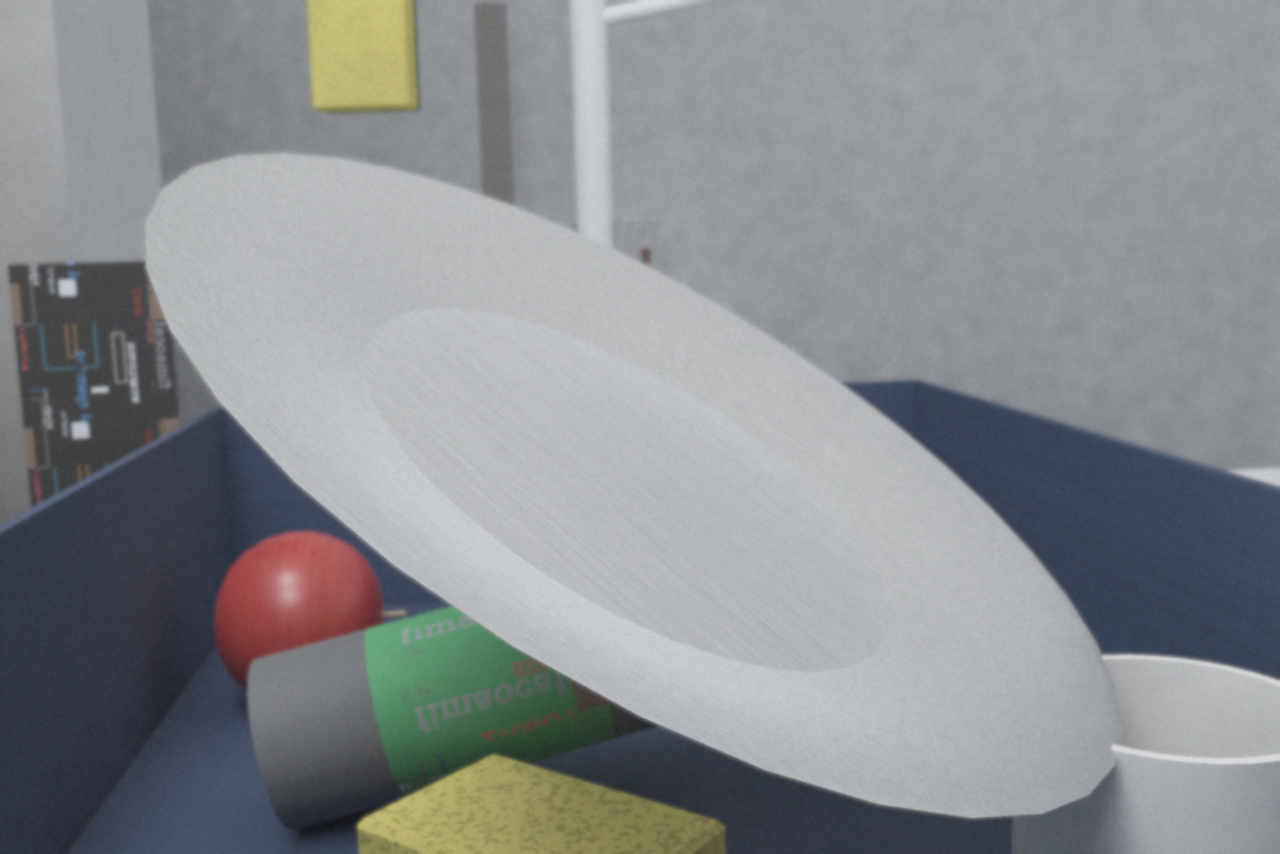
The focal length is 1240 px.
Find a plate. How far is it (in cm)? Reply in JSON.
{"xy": [633, 485], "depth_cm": 31.6}
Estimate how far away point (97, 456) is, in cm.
60.6
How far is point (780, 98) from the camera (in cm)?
339.7
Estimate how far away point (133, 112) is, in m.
1.898
